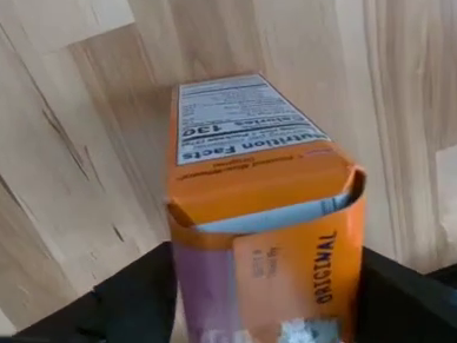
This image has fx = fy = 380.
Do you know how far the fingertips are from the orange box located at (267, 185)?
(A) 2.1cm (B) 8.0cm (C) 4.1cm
C
